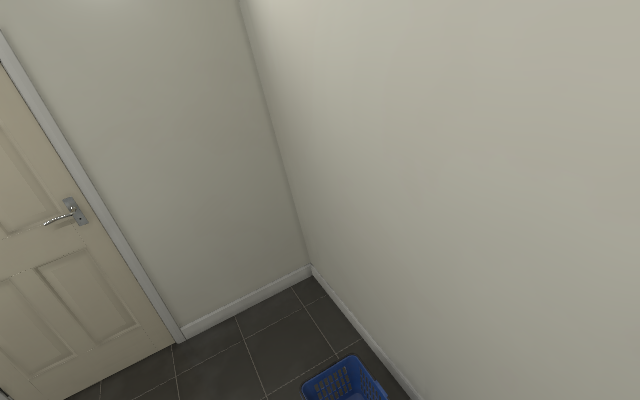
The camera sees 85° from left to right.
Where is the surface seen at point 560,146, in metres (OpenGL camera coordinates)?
(0.368, 0.082, -0.537)

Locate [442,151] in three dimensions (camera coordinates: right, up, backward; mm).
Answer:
(272, 108, -778)

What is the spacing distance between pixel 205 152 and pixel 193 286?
2.647ft

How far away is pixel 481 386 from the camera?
1.026 meters

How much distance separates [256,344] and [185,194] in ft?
3.098

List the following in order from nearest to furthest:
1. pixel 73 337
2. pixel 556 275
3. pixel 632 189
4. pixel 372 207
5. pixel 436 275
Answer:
1. pixel 632 189
2. pixel 556 275
3. pixel 436 275
4. pixel 372 207
5. pixel 73 337

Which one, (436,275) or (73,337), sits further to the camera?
(73,337)

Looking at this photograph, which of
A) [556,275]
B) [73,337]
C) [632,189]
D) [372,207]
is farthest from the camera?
[73,337]

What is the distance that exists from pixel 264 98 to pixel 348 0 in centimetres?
102.2

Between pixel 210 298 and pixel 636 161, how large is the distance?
6.882 ft

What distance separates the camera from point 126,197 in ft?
5.575

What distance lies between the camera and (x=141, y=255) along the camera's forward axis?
184.0 centimetres

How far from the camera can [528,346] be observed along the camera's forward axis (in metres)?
0.779

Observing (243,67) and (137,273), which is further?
(137,273)

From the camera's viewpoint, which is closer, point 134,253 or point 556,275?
point 556,275

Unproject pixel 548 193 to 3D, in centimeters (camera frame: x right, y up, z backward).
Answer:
(38.2, 1.1, -58.7)

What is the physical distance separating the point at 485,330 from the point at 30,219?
1.853m

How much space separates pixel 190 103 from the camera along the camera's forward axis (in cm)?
167.1

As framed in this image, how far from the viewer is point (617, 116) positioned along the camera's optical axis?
0.455 m

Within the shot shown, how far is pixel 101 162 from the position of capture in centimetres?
159.5

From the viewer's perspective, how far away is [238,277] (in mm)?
2169

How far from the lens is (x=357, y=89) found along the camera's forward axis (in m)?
0.991

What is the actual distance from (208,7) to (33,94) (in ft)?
2.596
